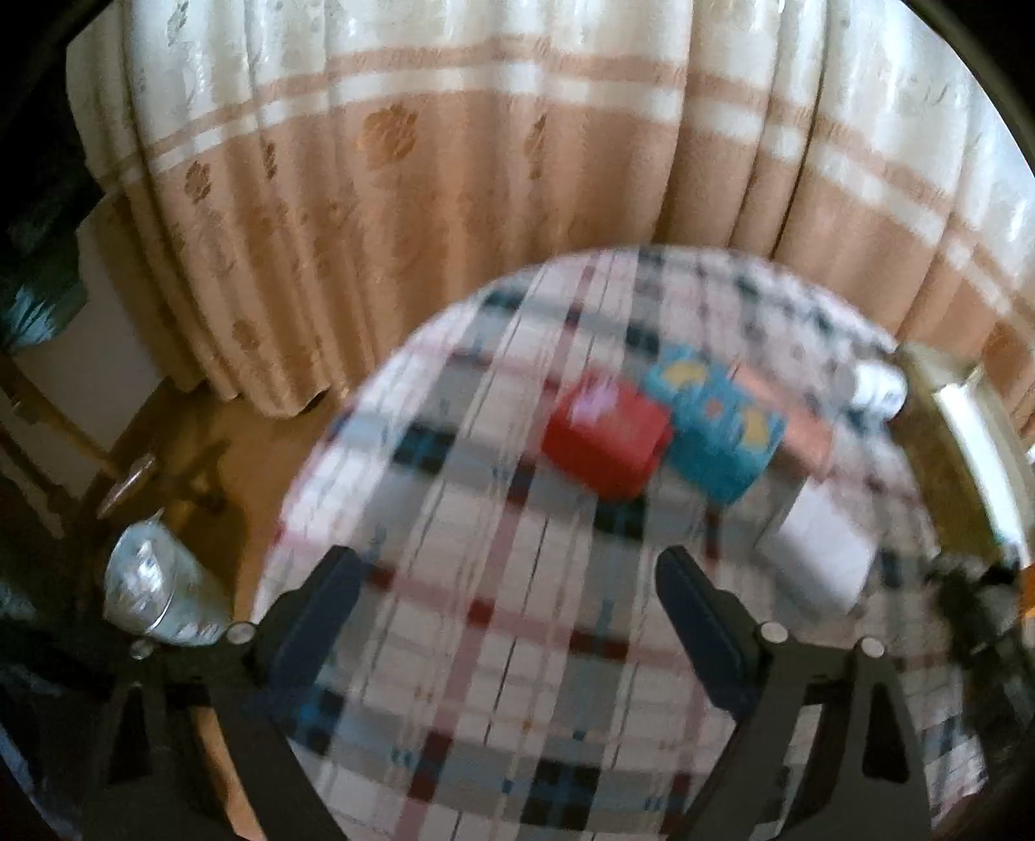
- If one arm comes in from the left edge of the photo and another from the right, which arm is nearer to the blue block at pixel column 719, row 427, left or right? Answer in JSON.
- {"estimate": "right"}
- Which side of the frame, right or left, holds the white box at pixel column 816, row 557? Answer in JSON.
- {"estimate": "right"}
